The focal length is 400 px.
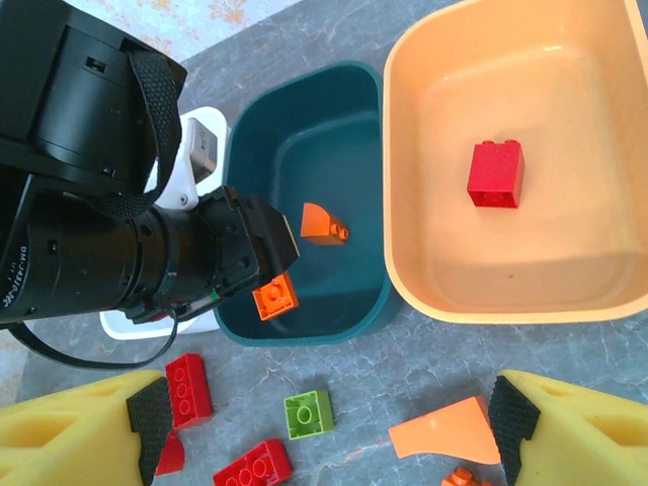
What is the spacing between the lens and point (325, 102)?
1.286ft

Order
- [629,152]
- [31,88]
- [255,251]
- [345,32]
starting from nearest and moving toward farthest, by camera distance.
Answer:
1. [31,88]
2. [255,251]
3. [629,152]
4. [345,32]

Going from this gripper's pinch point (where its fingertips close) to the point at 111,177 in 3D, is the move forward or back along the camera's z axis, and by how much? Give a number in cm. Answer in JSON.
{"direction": "forward", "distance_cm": 6.1}

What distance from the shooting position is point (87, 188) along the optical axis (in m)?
0.155

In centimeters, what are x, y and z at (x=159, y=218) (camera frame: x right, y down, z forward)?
(-8.8, -1.1, 20.5)

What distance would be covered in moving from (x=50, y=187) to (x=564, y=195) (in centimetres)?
30.9

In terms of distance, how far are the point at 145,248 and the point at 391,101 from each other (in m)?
0.213

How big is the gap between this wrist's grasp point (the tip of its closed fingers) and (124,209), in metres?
0.124

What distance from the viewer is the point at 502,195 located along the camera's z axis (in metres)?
0.281

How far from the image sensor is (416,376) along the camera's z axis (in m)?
0.302

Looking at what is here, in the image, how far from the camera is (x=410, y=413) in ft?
0.970

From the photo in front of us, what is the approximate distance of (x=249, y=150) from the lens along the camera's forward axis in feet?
1.332

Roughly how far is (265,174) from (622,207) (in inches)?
12.28

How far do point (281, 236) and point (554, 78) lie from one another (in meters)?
0.251

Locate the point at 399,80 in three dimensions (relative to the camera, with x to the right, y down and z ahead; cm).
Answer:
(5.8, -13.1, 32.3)

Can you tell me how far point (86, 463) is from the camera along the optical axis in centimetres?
6.2

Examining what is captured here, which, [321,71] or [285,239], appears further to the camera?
[321,71]

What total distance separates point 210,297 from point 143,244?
68 mm

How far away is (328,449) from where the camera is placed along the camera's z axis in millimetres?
318

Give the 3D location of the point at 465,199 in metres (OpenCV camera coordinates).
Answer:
(0.111, -0.032, 0.320)

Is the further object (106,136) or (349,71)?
(349,71)

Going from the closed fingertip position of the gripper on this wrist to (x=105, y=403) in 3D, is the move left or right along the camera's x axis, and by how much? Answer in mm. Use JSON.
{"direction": "left", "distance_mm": 41}

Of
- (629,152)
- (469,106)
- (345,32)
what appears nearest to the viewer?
(629,152)

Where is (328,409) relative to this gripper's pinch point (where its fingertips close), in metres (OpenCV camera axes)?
(0.000, 0.102, 0.225)

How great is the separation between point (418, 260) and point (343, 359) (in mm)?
107

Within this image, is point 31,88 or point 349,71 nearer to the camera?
point 31,88

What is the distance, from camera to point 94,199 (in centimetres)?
16.4
